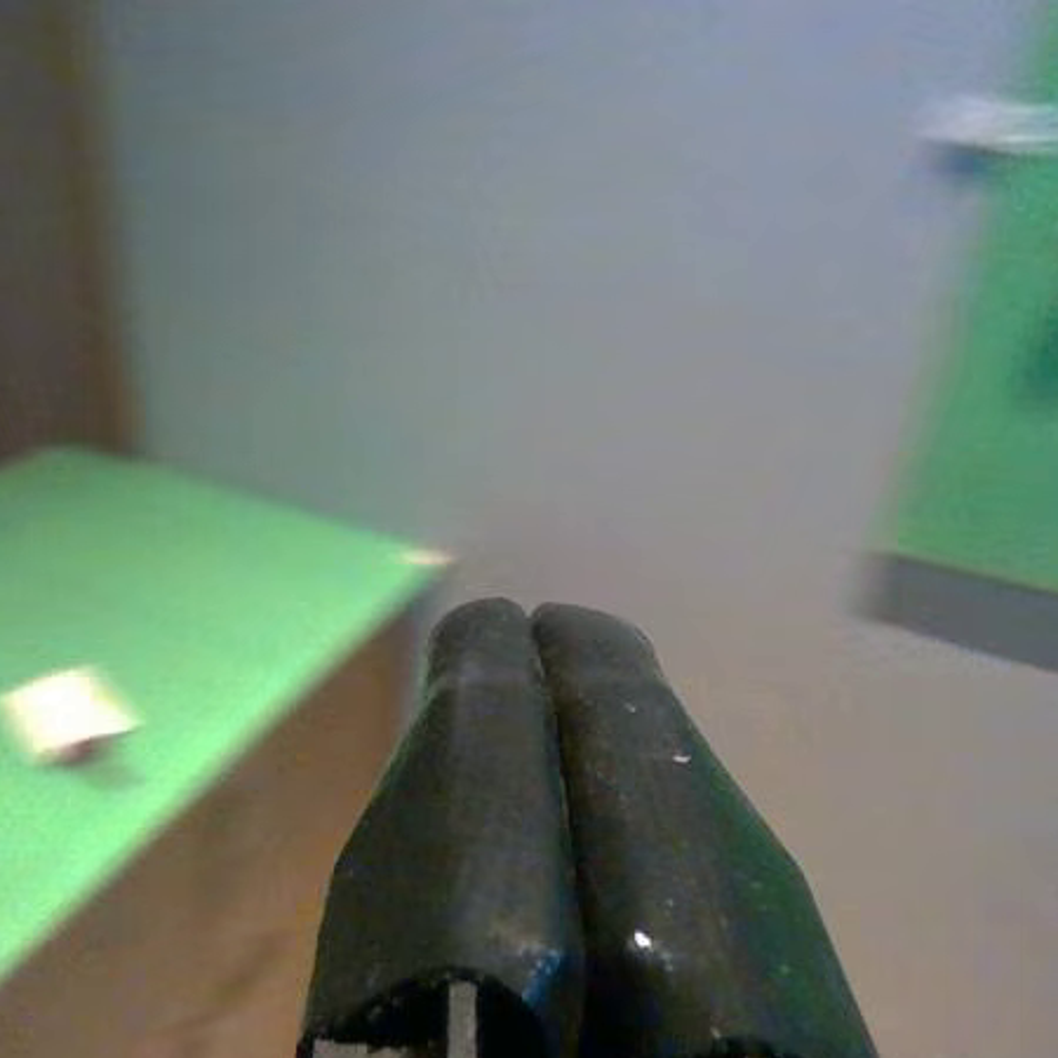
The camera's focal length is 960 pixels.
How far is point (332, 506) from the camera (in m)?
0.838
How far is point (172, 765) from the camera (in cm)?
56.9
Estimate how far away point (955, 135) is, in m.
0.512
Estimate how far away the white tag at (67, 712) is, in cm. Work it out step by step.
Actual size: about 6.1 cm
Edge pixels: (18, 737), (110, 691)
Size in pixels = sqrt((110 - 18)^2 + (737 - 691)^2) = 103 px
Depth = focal length * actual size / size in pixels = 960 * 6.1 / 103 = 56.9 cm
